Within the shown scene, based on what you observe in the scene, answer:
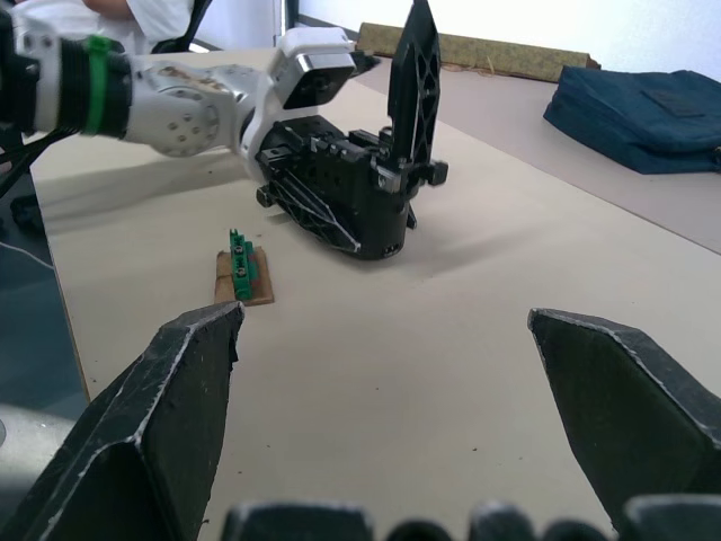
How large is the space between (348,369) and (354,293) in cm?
5.5

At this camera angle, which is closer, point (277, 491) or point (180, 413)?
point (180, 413)

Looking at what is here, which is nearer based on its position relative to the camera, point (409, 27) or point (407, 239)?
point (409, 27)

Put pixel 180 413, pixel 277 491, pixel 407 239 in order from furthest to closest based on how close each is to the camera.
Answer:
pixel 407 239, pixel 277 491, pixel 180 413

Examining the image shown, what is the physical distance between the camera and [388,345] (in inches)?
8.63

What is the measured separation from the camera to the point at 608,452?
3.00 inches

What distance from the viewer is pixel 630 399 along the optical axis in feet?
0.23

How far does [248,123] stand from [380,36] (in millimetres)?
516

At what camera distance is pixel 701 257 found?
30.3cm

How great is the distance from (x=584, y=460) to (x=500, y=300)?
174 mm

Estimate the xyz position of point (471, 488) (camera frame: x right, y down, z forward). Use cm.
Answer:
(3.9, 8.2, 16.3)

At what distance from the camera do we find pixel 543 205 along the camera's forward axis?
354mm

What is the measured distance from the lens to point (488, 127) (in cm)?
50.1

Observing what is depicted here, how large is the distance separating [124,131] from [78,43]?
54 mm

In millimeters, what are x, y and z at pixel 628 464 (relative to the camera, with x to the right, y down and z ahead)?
(43, 32, 71)

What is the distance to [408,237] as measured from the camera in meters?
0.30

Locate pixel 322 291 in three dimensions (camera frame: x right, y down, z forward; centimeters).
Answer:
(-2.3, 1.4, 24.9)

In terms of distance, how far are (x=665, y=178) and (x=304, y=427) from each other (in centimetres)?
42.9

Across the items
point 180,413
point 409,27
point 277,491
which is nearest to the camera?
point 180,413

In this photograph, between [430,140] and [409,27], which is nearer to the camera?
[409,27]

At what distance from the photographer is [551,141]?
1.585ft

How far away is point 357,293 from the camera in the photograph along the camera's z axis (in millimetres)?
250

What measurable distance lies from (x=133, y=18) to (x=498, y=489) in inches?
53.85
